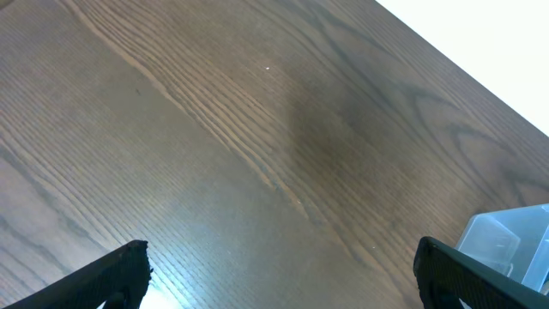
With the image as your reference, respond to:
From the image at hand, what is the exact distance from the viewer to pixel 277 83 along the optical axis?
409 millimetres

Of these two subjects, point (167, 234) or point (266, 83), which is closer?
point (167, 234)

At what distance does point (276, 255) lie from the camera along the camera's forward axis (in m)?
0.355

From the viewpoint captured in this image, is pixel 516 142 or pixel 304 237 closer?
pixel 304 237

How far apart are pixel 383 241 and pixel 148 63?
40.8 centimetres

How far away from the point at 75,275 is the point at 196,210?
29.4 cm

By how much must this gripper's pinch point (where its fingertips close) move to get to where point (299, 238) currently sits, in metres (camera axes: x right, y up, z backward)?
(0.032, -0.075, -0.268)

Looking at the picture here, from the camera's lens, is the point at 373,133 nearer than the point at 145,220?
No

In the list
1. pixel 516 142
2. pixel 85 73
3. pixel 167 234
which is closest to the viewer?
pixel 167 234

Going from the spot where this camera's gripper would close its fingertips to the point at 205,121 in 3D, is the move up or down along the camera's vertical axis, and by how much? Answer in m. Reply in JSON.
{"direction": "up", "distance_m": 0.080}

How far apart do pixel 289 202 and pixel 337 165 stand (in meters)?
0.087

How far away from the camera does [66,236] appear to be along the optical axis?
1.083ft

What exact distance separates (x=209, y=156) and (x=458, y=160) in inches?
14.46

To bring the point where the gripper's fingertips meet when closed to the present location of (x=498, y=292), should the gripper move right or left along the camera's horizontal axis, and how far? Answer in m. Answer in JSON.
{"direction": "right", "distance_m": 0.049}

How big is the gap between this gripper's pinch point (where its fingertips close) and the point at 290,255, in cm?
27.9

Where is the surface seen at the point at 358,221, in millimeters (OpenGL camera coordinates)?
(112, -91, -378)

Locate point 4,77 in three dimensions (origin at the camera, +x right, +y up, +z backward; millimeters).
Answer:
(-356, 101, -362)

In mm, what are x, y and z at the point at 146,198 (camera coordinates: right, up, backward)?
(-164, -55, -350)

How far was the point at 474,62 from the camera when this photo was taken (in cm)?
43.7

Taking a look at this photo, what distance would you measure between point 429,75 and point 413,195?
0.648ft

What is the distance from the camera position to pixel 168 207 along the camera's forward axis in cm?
35.2

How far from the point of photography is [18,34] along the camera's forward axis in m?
0.377

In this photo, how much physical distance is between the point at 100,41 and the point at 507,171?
632 millimetres

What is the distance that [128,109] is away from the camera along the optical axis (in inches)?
14.69

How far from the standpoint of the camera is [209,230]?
1.153 ft

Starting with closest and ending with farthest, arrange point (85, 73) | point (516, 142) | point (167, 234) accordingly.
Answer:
1. point (167, 234)
2. point (85, 73)
3. point (516, 142)

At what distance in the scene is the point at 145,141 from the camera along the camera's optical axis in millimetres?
366
